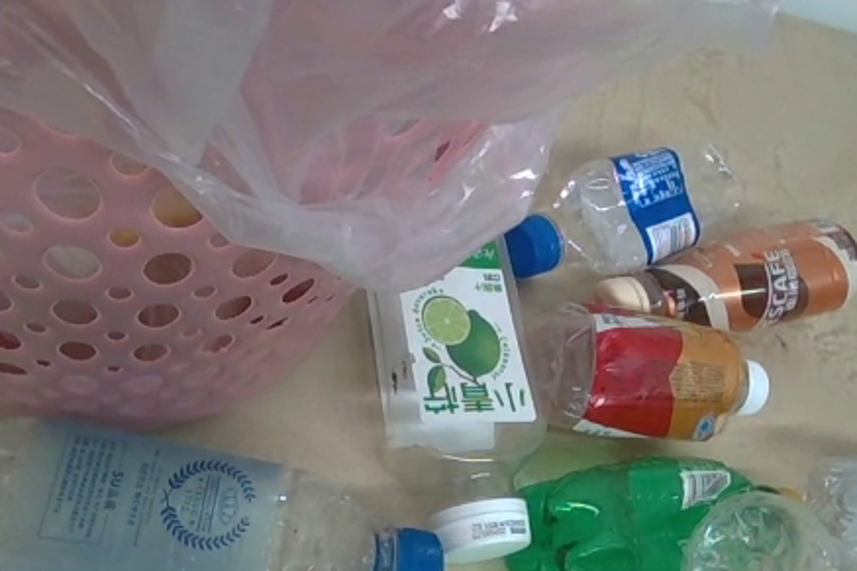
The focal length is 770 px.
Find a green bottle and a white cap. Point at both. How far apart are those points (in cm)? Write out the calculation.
Green bottle: pixel (610, 524), depth: about 30.8 cm
White cap: pixel (489, 528), depth: about 29.4 cm
Offset across the image: about 4.9 cm
Depth offset = 30.8 - 29.4 = 1.4 cm
Distance = sqrt(offset across the image^2 + depth offset^2) = sqrt(4.9^2 + 1.4^2) = 5.1 cm
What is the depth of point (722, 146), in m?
0.547
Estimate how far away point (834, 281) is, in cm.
43.2
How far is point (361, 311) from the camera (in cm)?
35.8
